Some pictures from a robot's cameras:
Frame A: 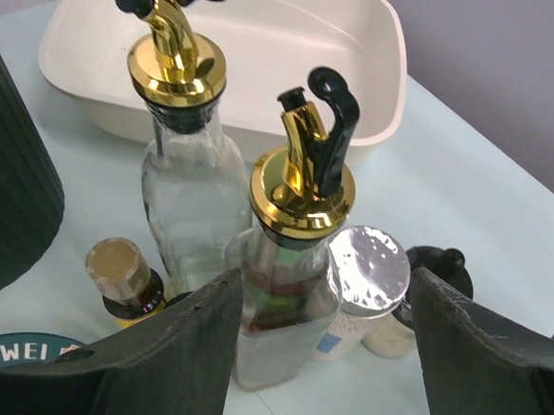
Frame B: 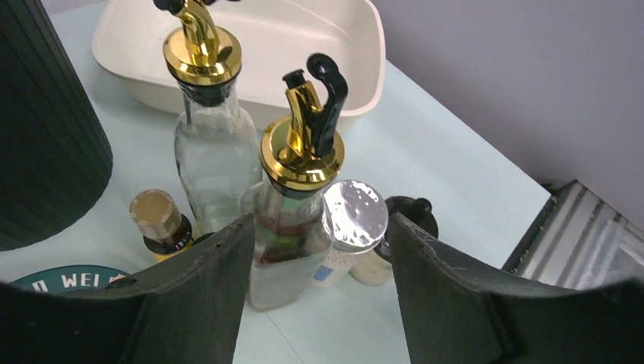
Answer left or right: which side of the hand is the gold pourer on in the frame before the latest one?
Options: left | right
left
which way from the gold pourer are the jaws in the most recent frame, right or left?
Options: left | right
right
